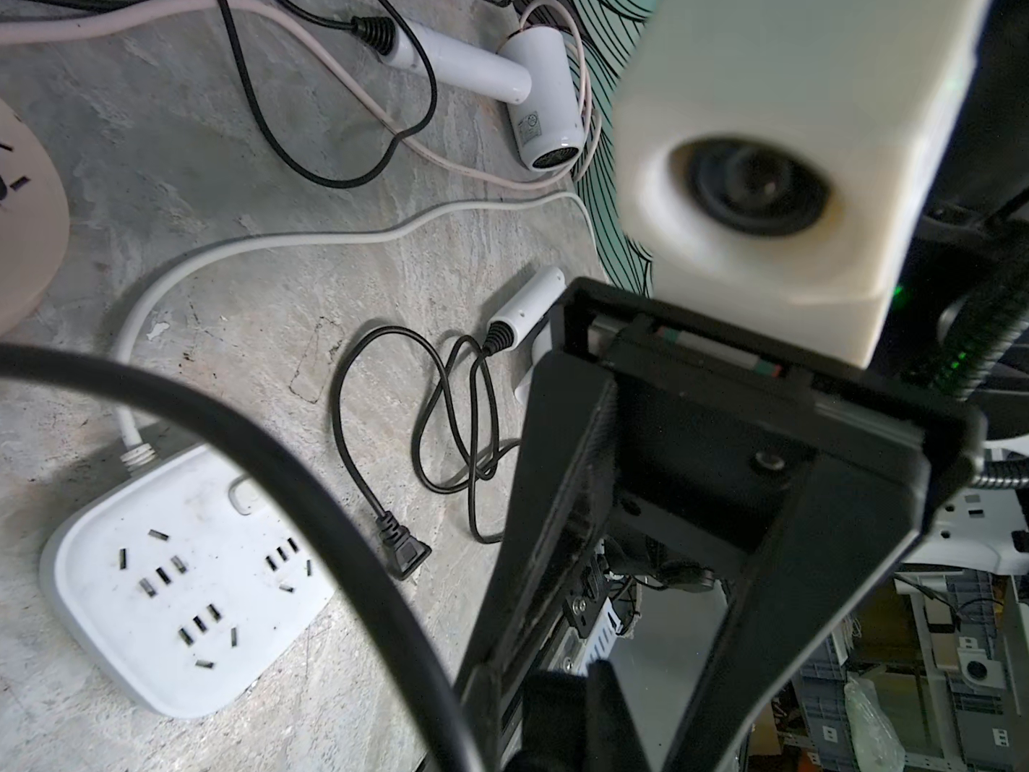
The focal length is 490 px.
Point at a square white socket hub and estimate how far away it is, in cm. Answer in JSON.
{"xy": [188, 585], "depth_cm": 20.7}
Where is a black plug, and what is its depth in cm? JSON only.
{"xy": [405, 551], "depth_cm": 31.3}
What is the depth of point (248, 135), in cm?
29.4
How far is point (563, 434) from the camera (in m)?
0.11
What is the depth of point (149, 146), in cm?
25.0
